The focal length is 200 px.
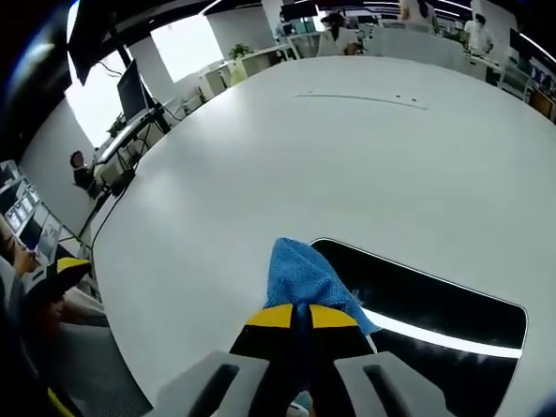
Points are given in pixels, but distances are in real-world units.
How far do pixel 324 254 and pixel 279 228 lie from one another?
53mm

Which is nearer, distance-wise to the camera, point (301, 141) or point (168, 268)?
point (168, 268)

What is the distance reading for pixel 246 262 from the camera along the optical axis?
0.563ft

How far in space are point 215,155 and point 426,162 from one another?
319mm

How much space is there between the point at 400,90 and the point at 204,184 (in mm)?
445

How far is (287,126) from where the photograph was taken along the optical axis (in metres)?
0.311

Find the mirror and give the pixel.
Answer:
[429,304]

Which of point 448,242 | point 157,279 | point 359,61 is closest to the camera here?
point 448,242

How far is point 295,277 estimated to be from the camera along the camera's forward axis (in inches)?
4.33

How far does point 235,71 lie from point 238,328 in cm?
432.4

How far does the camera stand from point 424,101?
10.68 inches

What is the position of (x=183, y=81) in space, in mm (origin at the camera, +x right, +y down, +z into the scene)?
(-2342, -3108, 3659)

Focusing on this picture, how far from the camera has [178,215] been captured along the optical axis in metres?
0.249

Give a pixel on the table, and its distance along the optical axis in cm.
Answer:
[373, 158], 20.5 cm

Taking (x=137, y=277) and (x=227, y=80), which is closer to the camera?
(x=137, y=277)

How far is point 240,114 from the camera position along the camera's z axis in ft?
1.388

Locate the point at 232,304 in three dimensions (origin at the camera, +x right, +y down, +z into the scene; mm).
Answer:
(-40, 80, 150)

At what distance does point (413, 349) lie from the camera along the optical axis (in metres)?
0.081

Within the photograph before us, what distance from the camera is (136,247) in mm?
243
